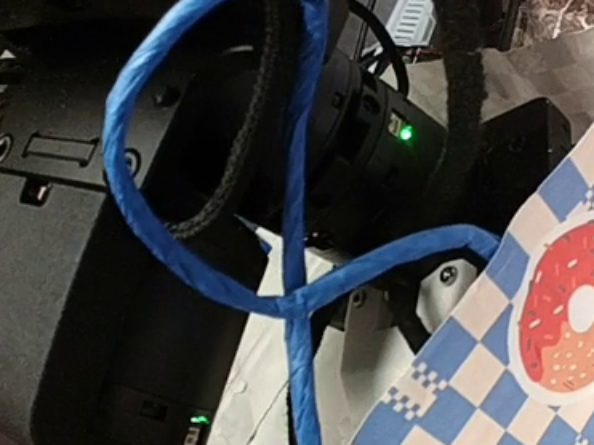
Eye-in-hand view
1. distance camera point <567, 192>
A: 0.283m B: 0.132m
B
2. distance camera point <15, 77>
A: 0.705m B: 1.533m C: 0.149m D: 0.325m
A
3. distance camera point <36, 375>
A: 0.133m B: 0.217m C: 0.082m D: 0.051m
C
4. distance camera point <297, 136>
A: 0.101m B: 0.026m C: 0.040m D: 0.064m
A
5. distance camera point <516, 192>
A: 0.075m B: 0.331m C: 0.158m
C
